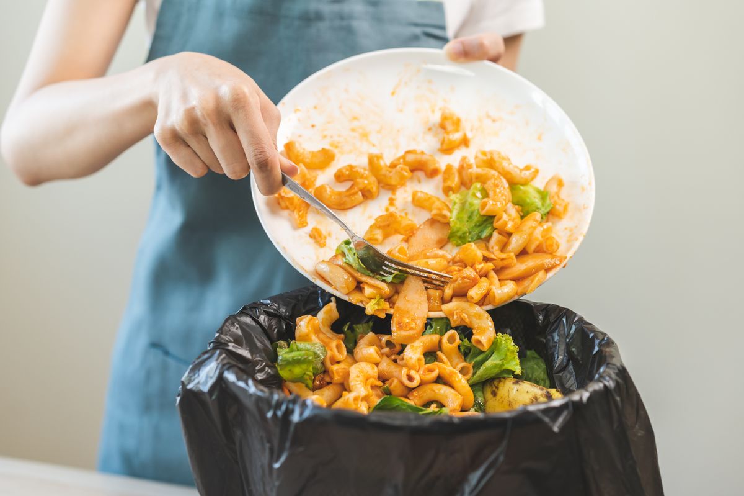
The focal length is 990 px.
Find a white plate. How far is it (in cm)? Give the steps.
Location: (406, 123)
Endpoints: (252, 179), (576, 129)
Apparent size = √((576 - 252)² + (179 - 129)²) = 328 px
Physical size ≈ 27.6 cm
Depth = focal length × physical size / apparent size = 990 × 27.6 / 328 = 83.3 cm
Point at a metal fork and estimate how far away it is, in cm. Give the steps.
Location: (368, 249)
Endpoints: (282, 182), (441, 287)
Apparent size = √((441 - 282)² + (287 - 182)²) = 191 px
Physical size ≈ 14.1 cm
Depth = focal length × physical size / apparent size = 990 × 14.1 / 191 = 73.1 cm
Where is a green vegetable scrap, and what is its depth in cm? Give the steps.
Location: (404, 406)
Endpoints: (376, 405), (447, 413)
Apparent size = √((447 - 376)² + (413 - 405)²) = 71 px
Physical size ≈ 4.7 cm
Depth = focal length × physical size / apparent size = 990 × 4.7 / 71 = 65.5 cm
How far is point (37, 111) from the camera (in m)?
0.838
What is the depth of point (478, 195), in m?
0.783
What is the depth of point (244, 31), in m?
0.899
